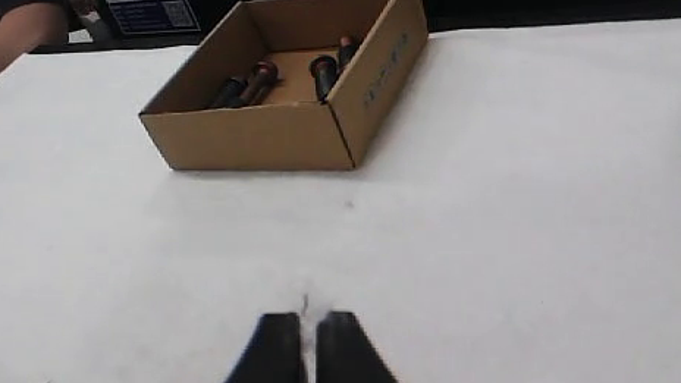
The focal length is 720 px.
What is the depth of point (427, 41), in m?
0.51
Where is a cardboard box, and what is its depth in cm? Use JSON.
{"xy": [294, 132], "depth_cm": 41.8}
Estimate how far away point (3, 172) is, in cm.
56.8
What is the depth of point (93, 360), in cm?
37.1
